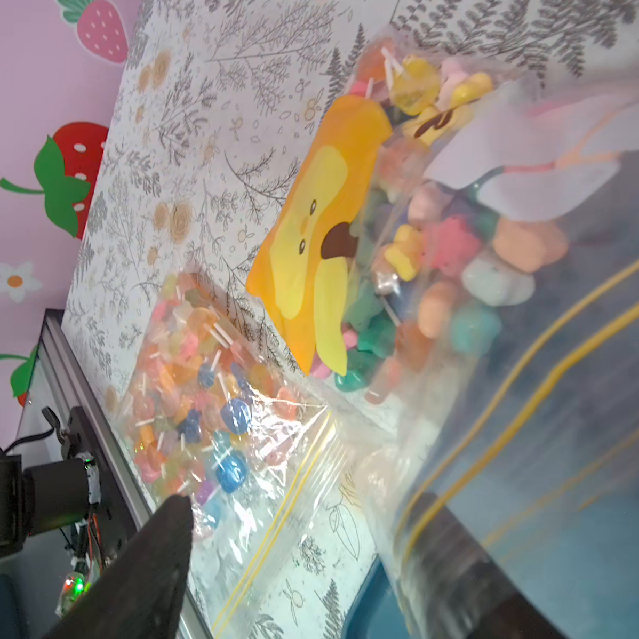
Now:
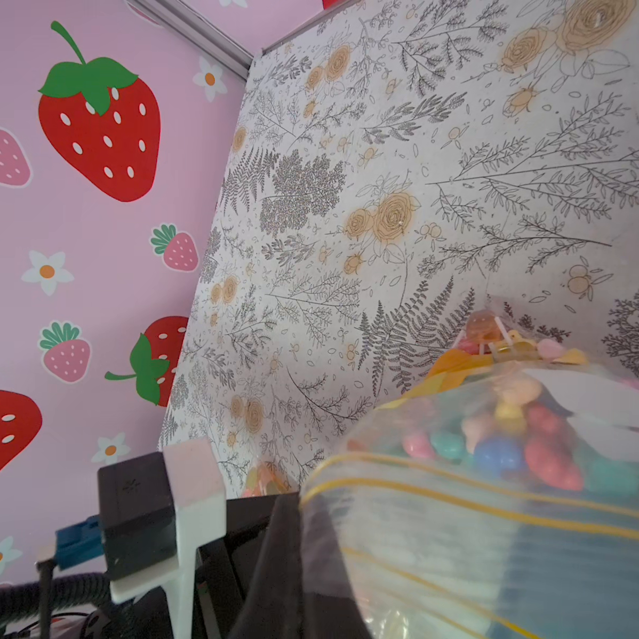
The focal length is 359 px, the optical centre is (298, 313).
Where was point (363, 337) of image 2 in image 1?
[330, 84]
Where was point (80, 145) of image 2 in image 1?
out of view
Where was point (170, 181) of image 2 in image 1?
out of view
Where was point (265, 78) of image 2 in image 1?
out of view
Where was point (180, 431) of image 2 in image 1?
[96, 259]
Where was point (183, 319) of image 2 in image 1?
[106, 128]
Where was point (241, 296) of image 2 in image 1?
[174, 74]
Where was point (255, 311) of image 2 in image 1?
[190, 88]
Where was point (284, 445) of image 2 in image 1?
[213, 249]
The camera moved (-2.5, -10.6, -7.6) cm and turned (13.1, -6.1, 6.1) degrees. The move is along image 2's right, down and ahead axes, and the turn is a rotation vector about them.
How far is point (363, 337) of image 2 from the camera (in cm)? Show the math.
In image 1: (330, 84)
Lens distortion: small, but non-square pixels can throw off triangulation
Depth ≈ 33.1 cm
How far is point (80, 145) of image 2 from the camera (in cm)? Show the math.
In image 1: out of view, so can't triangulate
Depth ≈ 53.3 cm
